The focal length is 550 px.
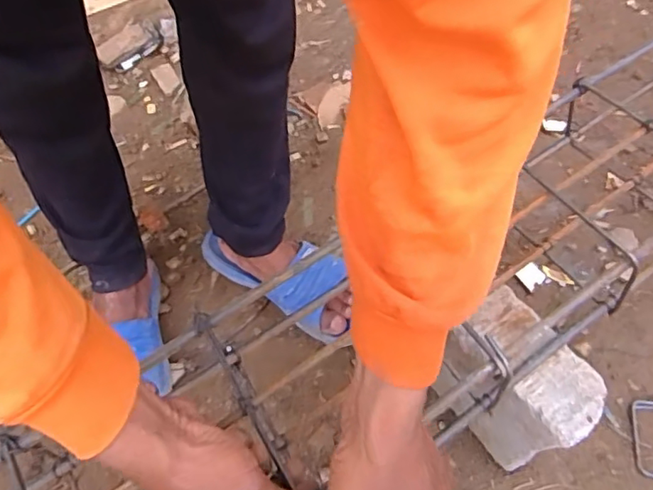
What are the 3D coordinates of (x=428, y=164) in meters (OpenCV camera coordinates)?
(0.045, -0.035, 0.238)

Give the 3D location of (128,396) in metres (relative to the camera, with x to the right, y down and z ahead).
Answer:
(-0.108, 0.084, 0.315)

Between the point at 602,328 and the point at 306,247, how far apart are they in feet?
1.373

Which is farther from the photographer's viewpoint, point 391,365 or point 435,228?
point 391,365

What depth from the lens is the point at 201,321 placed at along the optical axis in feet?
1.529

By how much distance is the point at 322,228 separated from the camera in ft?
2.825

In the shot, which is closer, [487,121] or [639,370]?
[487,121]

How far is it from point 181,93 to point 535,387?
2.789ft

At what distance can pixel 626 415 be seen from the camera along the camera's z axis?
63.9cm

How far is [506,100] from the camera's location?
0.232 meters

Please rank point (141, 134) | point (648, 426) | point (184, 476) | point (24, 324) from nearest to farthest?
1. point (24, 324)
2. point (184, 476)
3. point (648, 426)
4. point (141, 134)

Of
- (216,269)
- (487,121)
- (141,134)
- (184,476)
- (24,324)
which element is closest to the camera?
(487,121)

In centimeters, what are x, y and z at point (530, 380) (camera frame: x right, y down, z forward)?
(18.3, 12.1, 47.7)

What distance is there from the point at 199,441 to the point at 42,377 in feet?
0.317

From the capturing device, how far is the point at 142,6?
1164mm

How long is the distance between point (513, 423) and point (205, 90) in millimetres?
462

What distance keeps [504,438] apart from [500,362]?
197mm

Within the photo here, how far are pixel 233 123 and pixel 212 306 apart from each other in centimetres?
29.4

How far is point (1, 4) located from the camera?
48.3cm

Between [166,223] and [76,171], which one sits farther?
[166,223]

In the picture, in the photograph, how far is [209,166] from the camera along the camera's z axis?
2.291 feet

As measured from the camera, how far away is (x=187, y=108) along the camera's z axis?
105.4 centimetres

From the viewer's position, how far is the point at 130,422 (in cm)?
31.3
